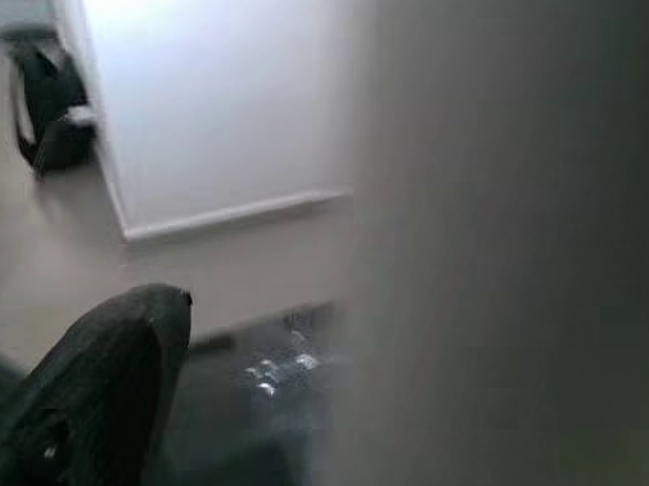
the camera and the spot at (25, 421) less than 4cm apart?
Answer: nope
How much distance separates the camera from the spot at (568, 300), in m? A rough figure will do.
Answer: 0.07m, roughly.
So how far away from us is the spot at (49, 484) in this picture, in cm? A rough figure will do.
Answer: Approximately 6cm.
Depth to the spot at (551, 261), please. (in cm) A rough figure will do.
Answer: Estimated at 7cm.
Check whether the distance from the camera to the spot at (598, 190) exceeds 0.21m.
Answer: nope
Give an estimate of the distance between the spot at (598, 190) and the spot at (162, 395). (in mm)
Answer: 81mm or so.
